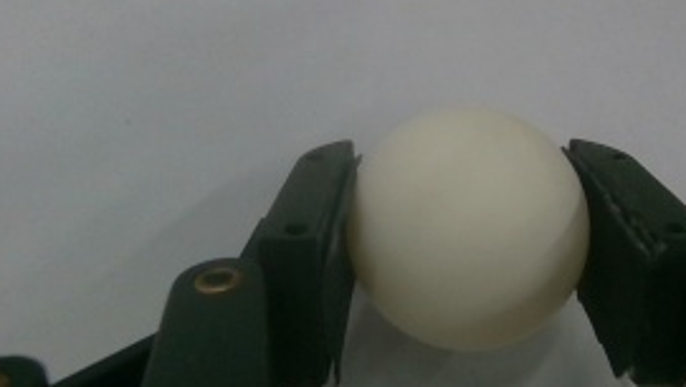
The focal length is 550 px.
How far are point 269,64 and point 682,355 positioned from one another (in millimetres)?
111

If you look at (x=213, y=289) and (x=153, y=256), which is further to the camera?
(x=153, y=256)

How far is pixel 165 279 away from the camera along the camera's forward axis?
0.115 m

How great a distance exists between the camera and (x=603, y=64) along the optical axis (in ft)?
0.494

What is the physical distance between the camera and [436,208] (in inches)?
2.67

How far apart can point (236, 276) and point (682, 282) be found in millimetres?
53

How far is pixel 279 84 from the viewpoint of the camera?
13.9 centimetres

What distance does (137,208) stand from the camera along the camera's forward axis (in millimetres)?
122

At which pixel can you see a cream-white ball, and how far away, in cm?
(467, 226), 6.7 cm

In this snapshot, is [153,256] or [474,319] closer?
[474,319]

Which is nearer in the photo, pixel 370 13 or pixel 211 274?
pixel 211 274

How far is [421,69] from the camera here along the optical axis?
0.145m

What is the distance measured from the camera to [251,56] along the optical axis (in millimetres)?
143

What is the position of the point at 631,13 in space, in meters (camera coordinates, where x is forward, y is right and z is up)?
(0.162, 0.092, 0.057)

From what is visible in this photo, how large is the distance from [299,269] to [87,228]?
68 millimetres

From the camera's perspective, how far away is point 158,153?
0.420 ft

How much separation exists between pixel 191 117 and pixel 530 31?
3.85 inches

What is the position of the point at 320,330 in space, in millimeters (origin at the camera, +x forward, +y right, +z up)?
(73, -3, -17)
